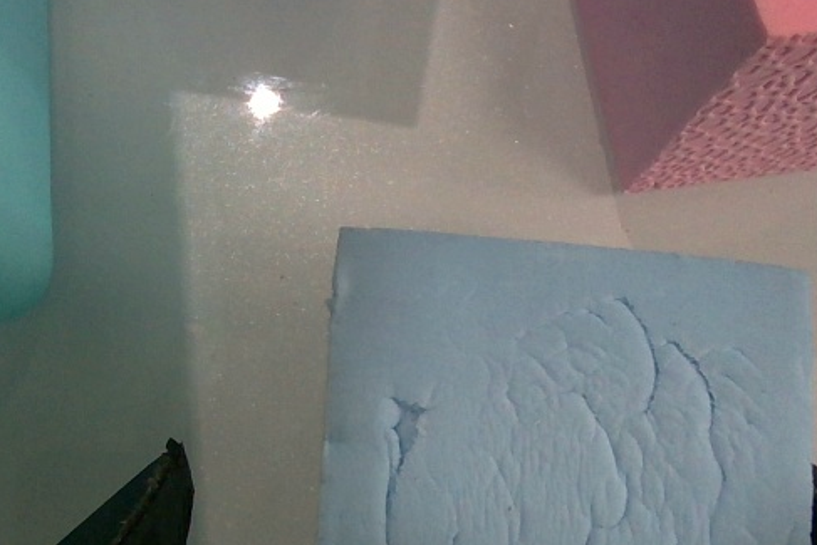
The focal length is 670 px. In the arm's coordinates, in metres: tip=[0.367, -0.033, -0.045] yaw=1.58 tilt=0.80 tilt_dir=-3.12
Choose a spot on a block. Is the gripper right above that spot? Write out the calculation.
Block: pixel (566, 498)
Going straight down, the gripper lands at: (444, 441)
Gap right in the image ≈ 0.012 m
Gap up in the image ≈ -0.008 m
Image right, in the arm's axes = (cos(yaw), sin(yaw)) = (cos(1.58), sin(1.58)) = (-0.009, 1.000)
Image up, in the arm's axes = (-sin(yaw), cos(yaw)) = (-1.000, -0.009)
Move = gap right × image right + gap up × image up = 0.012 × (-0.009, 1.000) + (-0.008) × (-1.000, -0.009) = (0.008, 0.012) m
New position = tip + move = (0.367, -0.033) + (0.008, 0.012) = (0.375, -0.021) m
Length of the move = √(0.008² + 0.012²) = 0.014 m
Lined up (within 0.02 m)? 0.014 < 0.02, so yes
